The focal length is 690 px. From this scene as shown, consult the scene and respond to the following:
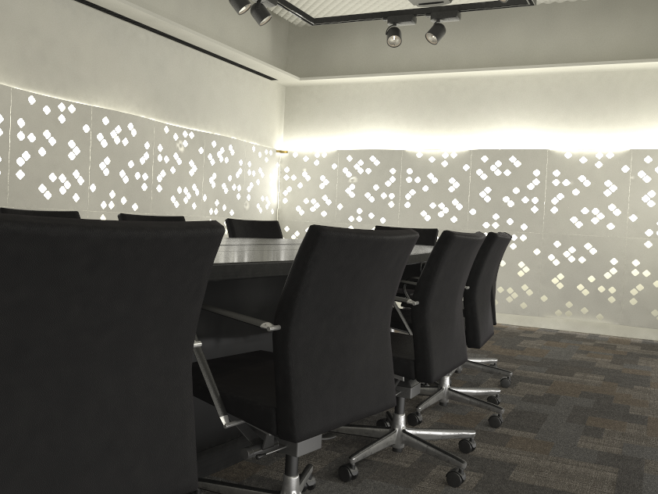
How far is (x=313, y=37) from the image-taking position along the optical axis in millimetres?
6421

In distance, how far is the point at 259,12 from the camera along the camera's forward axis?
395 centimetres

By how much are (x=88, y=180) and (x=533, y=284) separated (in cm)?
339

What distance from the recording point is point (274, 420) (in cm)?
144

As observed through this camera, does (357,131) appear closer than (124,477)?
No

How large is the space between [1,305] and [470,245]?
1497mm

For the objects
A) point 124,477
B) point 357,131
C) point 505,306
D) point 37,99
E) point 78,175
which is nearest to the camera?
point 124,477

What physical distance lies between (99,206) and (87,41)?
3.37 feet

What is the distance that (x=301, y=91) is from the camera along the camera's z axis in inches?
255

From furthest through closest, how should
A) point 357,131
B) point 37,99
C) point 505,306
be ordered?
point 357,131, point 505,306, point 37,99

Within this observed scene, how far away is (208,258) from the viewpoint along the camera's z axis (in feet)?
3.61

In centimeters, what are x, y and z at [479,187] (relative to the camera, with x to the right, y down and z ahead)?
(122, -48, 563)

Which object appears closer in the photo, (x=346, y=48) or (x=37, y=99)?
(x=37, y=99)

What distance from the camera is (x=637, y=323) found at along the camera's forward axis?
16.8ft

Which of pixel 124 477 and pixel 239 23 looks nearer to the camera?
pixel 124 477

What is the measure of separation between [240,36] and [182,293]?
16.7 ft

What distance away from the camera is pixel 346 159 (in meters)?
6.13

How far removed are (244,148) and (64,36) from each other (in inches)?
78.7

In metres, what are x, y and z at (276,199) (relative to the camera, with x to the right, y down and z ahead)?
(-0.49, -0.44, 6.41)

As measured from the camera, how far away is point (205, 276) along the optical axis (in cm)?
111

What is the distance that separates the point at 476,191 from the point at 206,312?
4019 millimetres

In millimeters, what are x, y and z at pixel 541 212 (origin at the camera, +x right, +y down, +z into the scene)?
(1656, -265, 5431)

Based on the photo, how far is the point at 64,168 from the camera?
4092mm
